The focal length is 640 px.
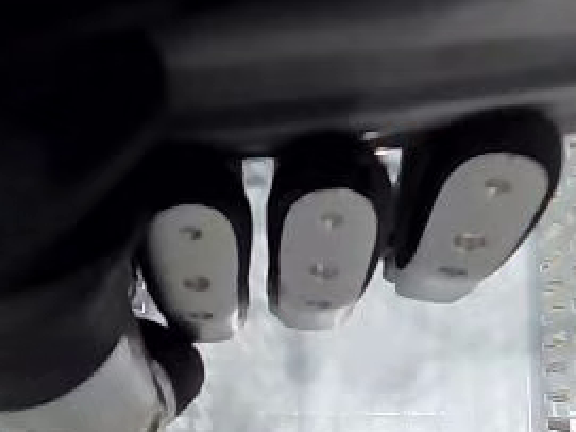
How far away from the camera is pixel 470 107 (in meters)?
0.074

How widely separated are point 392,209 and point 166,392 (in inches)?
1.92

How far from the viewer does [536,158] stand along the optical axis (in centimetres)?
7.8

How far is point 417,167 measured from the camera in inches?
3.47

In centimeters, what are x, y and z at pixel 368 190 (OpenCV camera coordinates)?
(0.9, -0.3, 8.1)

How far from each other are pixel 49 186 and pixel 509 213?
5.7cm

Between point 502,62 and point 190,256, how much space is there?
0.043 m

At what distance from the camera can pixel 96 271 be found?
0.067m

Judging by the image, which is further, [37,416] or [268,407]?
[268,407]

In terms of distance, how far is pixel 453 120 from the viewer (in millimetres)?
77

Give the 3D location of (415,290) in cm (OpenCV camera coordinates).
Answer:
(2.1, 1.3, 10.9)

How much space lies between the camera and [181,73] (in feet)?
0.222

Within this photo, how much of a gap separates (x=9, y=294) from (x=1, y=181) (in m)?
0.013

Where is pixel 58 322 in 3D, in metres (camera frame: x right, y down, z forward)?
(-0.025, 0.011, 0.067)

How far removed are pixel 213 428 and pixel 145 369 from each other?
27.7 centimetres

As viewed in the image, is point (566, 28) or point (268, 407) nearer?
point (566, 28)

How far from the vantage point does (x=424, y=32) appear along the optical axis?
0.067 metres

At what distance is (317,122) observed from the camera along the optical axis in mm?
74

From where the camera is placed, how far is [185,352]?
0.115 metres
